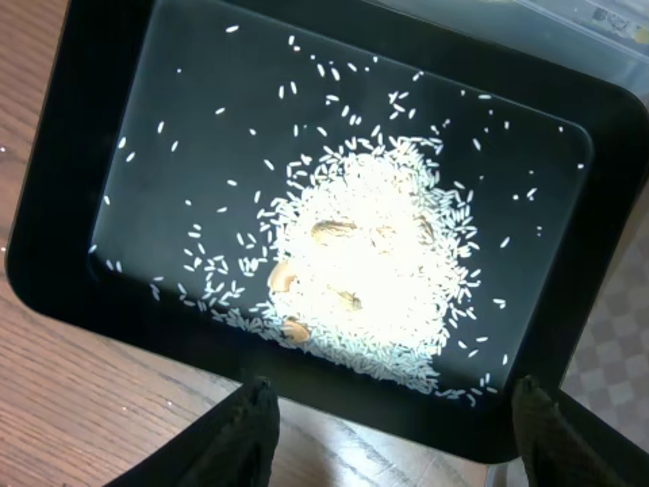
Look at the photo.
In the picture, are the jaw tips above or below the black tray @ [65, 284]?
Below.
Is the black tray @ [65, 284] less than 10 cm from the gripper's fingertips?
No.
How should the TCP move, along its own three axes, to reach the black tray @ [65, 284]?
Left by 17.2 cm, down by 4.8 cm, forward by 12.6 cm.
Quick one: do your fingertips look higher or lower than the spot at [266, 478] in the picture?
Higher.
